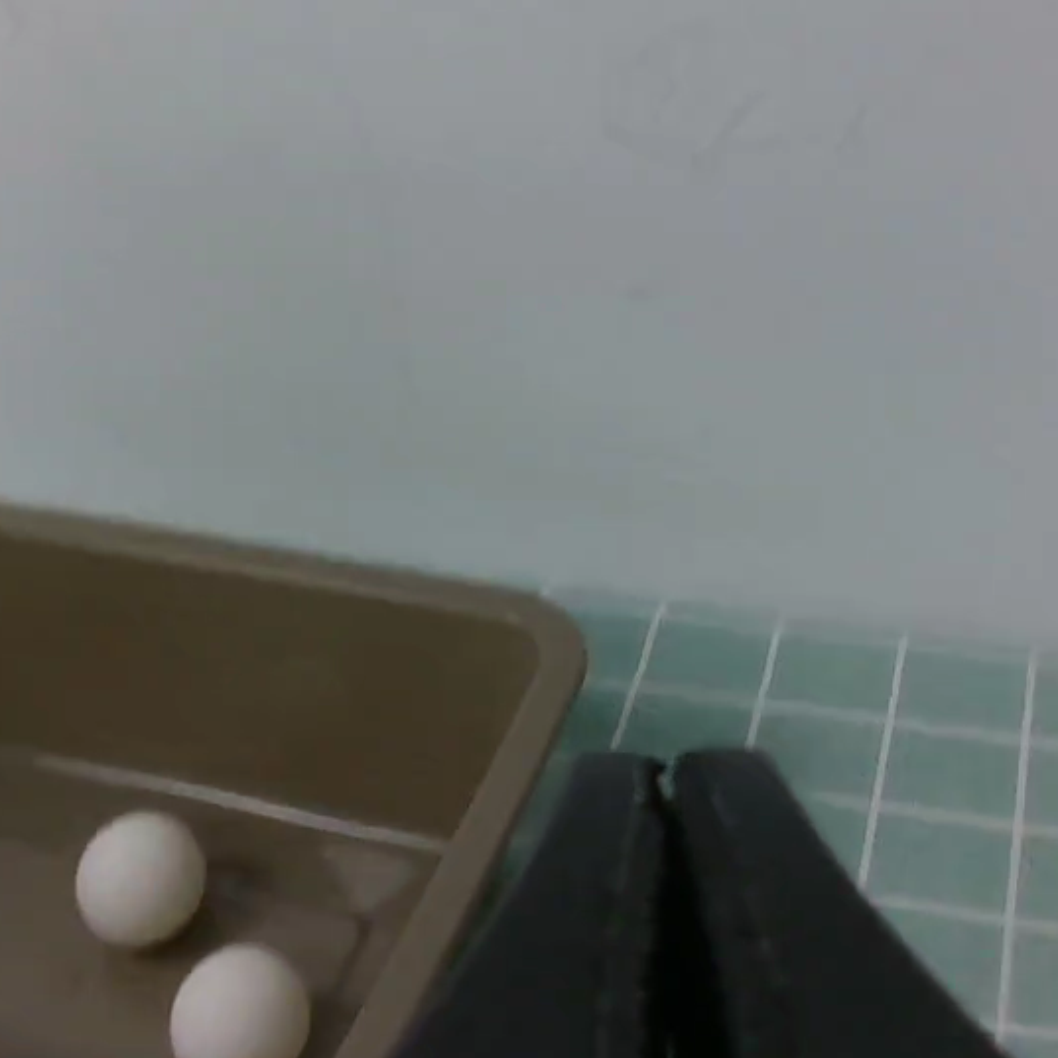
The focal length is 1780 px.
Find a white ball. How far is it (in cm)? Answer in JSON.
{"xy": [144, 869], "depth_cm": 57.6}
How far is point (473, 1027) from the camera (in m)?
0.08
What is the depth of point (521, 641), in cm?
56.4
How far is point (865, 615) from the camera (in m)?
0.69
